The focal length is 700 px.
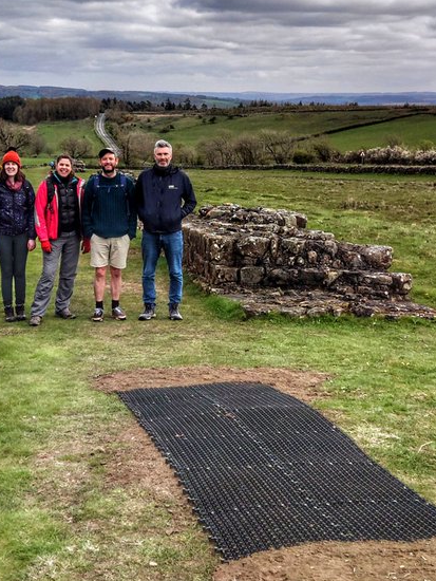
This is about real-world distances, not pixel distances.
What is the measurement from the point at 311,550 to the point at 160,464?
1.91 metres

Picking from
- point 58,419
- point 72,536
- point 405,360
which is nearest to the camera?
point 72,536

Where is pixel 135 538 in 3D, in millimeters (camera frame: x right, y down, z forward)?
(-639, 1885, 5371)

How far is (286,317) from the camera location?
44.4ft

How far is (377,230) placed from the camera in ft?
79.9

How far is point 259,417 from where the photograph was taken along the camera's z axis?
7.66m

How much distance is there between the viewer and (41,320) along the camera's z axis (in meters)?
12.5

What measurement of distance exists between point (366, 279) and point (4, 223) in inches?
296

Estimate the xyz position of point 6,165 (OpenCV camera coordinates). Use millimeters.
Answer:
(-3605, -2136, 11536)

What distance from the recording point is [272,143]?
78449 millimetres

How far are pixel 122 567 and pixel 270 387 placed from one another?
4.27 meters

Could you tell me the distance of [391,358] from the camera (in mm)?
10695

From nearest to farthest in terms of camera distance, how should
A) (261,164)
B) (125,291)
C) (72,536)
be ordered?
(72,536)
(125,291)
(261,164)

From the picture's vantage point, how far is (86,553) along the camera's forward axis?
5.14 meters

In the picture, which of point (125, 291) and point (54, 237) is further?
point (125, 291)

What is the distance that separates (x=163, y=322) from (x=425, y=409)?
18.4ft

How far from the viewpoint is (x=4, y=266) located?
12.4 meters

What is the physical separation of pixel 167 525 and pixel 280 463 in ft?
4.80

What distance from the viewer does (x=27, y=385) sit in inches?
356

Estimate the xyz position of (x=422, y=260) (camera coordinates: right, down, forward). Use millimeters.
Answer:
(5702, -873, 20158)

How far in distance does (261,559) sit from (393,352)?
21.6ft

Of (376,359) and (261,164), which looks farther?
(261,164)
